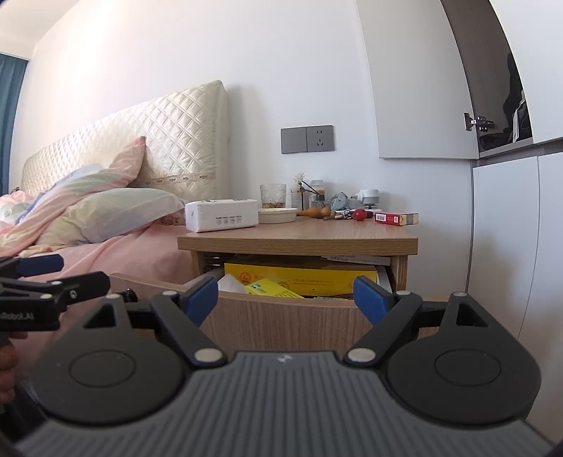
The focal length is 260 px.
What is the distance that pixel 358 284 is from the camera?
0.121m

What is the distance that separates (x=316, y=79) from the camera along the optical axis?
0.803 meters

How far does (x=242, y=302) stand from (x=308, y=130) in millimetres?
707

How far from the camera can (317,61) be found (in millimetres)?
793

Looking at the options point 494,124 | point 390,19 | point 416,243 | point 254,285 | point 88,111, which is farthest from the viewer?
point 88,111

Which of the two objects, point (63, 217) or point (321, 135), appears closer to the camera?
point (63, 217)

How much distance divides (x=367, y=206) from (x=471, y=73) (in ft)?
2.058

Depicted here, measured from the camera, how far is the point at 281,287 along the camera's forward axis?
37.9 cm

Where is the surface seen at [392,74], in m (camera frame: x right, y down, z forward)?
(0.348, -0.470, 0.715)

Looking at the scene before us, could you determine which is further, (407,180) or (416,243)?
(407,180)

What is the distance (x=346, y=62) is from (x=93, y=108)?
1.296 meters

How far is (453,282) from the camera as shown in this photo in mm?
752

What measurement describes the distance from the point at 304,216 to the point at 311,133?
29.4cm

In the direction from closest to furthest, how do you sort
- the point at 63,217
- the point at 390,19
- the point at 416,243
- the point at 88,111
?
1. the point at 416,243
2. the point at 63,217
3. the point at 390,19
4. the point at 88,111

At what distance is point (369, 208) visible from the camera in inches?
29.40

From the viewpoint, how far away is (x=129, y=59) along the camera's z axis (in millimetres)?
972

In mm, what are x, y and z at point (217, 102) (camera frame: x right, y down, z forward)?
(-232, -392, 812)

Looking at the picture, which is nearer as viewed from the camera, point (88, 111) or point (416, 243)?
point (416, 243)

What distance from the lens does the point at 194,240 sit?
0.439 metres

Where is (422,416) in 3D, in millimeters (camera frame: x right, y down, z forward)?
(27, 39, 35)

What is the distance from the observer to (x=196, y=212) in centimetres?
48.1

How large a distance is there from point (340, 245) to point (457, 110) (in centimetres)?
68.8

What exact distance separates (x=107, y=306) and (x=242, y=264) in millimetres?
397
